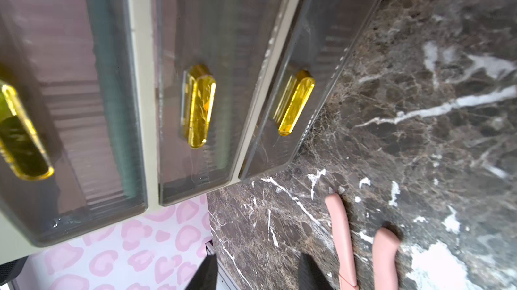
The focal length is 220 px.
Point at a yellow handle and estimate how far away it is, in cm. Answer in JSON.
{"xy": [300, 86], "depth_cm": 14.9}
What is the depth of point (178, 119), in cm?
12.4
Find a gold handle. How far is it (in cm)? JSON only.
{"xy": [199, 90], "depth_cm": 11.0}
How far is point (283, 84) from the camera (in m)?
0.148
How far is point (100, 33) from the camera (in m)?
0.082
